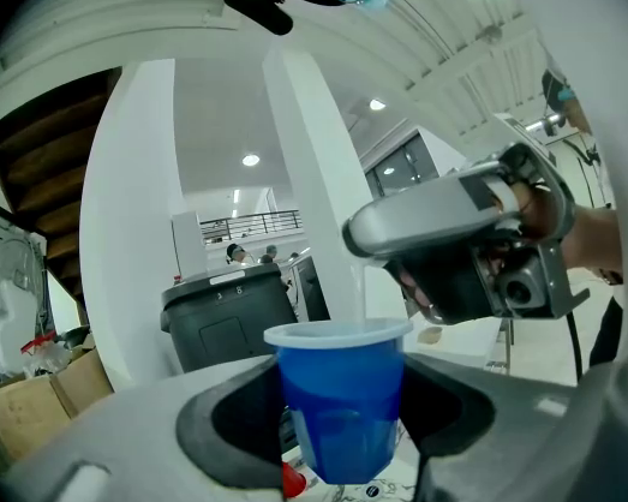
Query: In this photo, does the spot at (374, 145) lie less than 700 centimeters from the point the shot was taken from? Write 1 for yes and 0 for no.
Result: 1
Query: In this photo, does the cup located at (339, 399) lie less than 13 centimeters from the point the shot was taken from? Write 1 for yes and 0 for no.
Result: 1
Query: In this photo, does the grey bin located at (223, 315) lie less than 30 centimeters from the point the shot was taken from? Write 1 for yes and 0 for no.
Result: 0
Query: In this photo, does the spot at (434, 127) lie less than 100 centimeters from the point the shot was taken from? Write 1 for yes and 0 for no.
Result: 0
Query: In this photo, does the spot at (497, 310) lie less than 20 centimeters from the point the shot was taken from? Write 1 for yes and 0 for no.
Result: 1
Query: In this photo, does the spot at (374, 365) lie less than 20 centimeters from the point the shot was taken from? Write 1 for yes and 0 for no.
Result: 1
